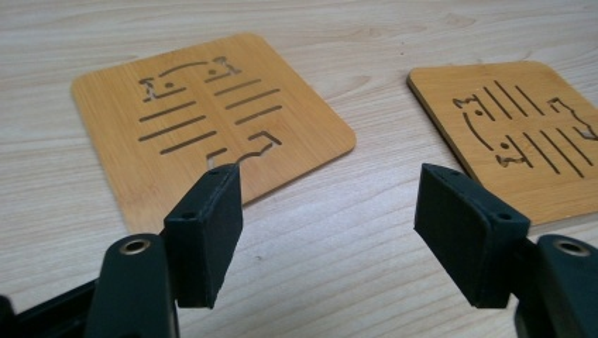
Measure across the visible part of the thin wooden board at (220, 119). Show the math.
Actual size ~ 14.1 cm
Endpoints: (101, 159), (311, 90)
Size in pixels = sqrt((311 - 101)**2 + (159 - 90)**2) = 221 px
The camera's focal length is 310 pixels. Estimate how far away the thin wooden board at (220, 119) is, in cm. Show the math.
Depth = focal length * actual size / size in pixels = 310 * 14.1 / 221 = 19.8 cm
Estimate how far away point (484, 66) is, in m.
0.258
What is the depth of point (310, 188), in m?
0.175
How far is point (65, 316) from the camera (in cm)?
6.1
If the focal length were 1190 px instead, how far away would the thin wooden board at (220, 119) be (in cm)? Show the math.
Depth = focal length * actual size / size in pixels = 1190 * 14.1 / 221 = 75.9 cm
